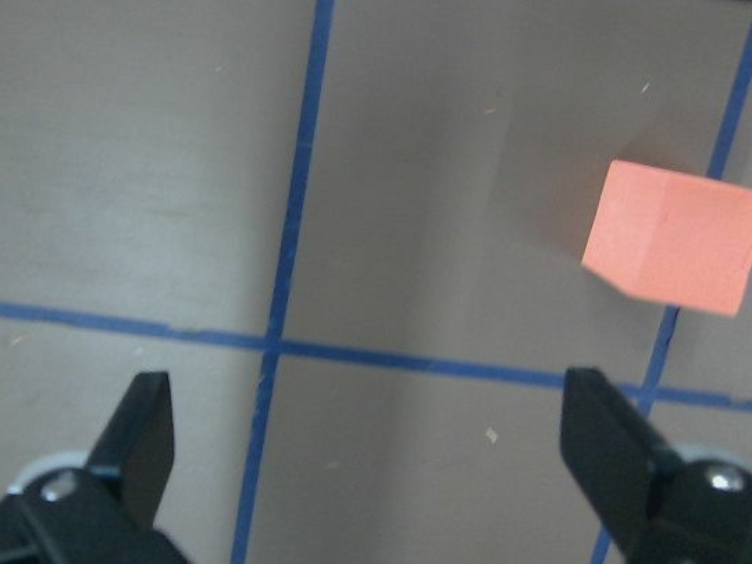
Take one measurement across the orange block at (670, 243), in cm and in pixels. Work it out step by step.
True size: about 6.6 cm
Edges: (659, 302), (685, 174)
Size in the image = sqrt((685 - 659)^2 + (302 - 174)^2) = 131 px
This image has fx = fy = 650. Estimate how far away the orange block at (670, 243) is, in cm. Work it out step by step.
Distance = focal length * true size / size in the image = 650 * 6.6 / 131 = 32.7 cm
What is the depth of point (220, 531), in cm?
42.4
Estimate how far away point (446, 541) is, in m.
0.43
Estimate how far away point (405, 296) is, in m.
0.39
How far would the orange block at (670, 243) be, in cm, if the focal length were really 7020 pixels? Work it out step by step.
Distance = focal length * true size / size in the image = 7020 * 6.6 / 131 = 353.7 cm
